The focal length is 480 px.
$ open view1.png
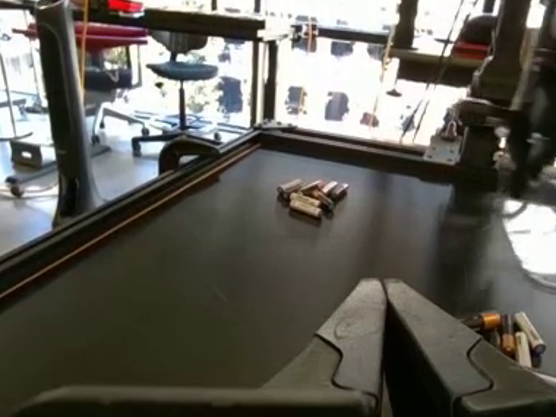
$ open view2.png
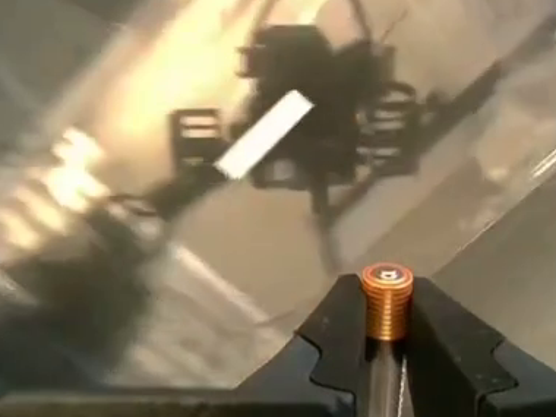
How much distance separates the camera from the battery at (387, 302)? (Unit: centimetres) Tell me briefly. 8.7 cm or so.
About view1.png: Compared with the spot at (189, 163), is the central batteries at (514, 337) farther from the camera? Nope
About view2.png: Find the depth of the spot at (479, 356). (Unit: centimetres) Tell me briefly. It's 6.4 cm away.
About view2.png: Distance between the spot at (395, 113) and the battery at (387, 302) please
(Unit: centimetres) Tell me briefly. ~10.5 cm
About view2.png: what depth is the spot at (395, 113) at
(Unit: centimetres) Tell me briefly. It's about 17.5 cm away.
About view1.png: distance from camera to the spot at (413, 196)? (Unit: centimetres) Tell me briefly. I'd say 63.6 cm.
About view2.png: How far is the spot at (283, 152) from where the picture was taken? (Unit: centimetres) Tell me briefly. Depth: 17.9 cm.
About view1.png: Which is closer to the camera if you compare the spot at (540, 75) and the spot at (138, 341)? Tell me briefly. That would be the spot at (138, 341).
